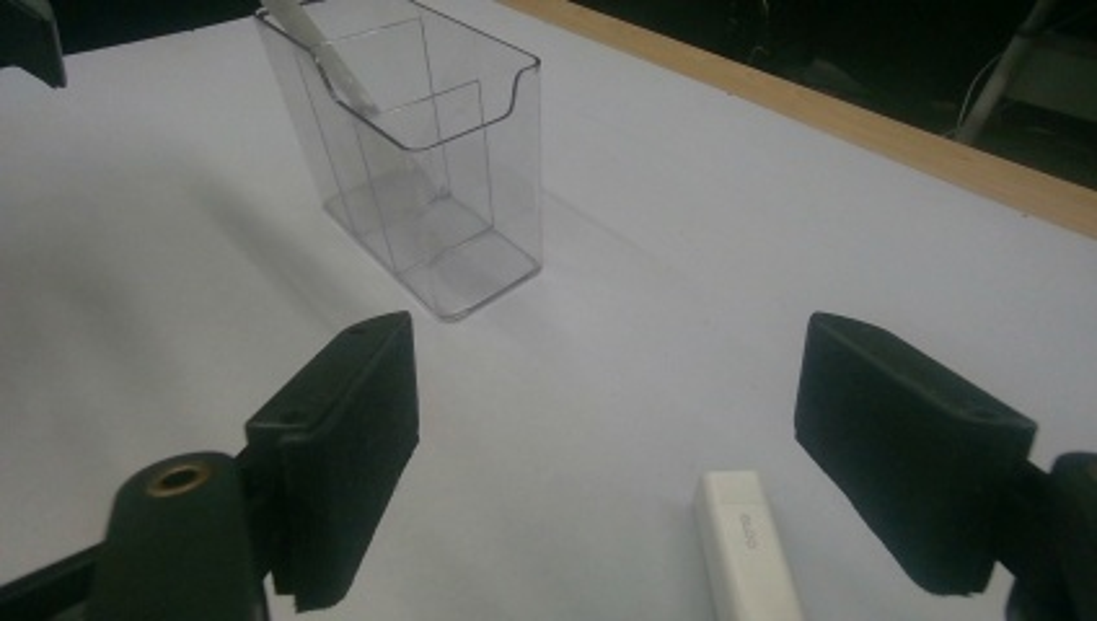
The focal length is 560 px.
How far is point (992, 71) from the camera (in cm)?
138.5
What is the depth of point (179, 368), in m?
0.23
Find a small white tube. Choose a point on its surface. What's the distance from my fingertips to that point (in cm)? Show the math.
Where the fingertips would meet: pixel (592, 343), depth: about 11.2 cm
Small white tube: pixel (743, 557), depth: about 16.1 cm
Forward = object depth - fingertip depth = 16.1 - 11.2 = 4.9 cm
Right of the fingertips: about 4.7 cm
Down from the fingertips: about 6.4 cm
Distance = sqrt(forward^2 + right^2 + down^2) = sqrt(4.9^2 + 4.7^2 + 6.4^2) = 9.3 cm
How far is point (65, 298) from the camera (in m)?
0.26
